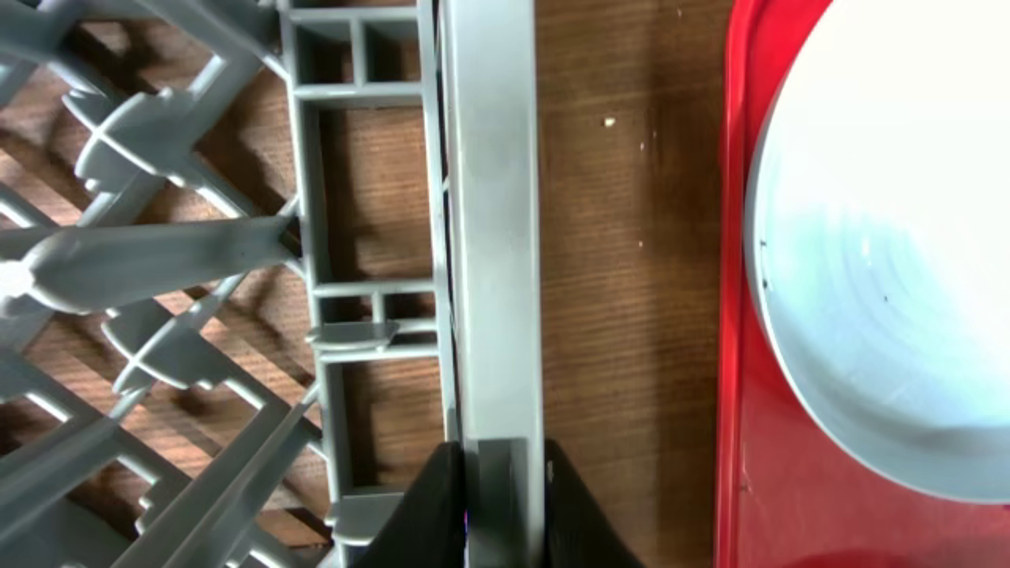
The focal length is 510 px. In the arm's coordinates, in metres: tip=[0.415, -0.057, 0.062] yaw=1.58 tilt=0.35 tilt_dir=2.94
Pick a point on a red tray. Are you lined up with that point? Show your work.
Red tray: at (811, 513)
Going straight down, the gripper lands at: (502, 467)
Error right in the image ~ 0.119 m
Error up in the image ~ -0.059 m
Image right, in the arm's axes = (cos(yaw), sin(yaw)) = (cos(1.58), sin(1.58)) = (-0.009, 1.000)
Image up, in the arm's axes = (-sin(yaw), cos(yaw)) = (-1.000, -0.009)
Move = error right * image right + error up * image up = 0.119 * (-0.009, 1.000) + (-0.059) * (-1.000, -0.009) = (0.058, 0.120) m
Target = tip + move = (0.415, -0.057) + (0.058, 0.120) = (0.473, 0.063) m
Distance to move = sqrt(0.058**2 + 0.120**2) = 0.133 m
Lined up (within 0.02 m)? 0.133 >= 0.02, so no
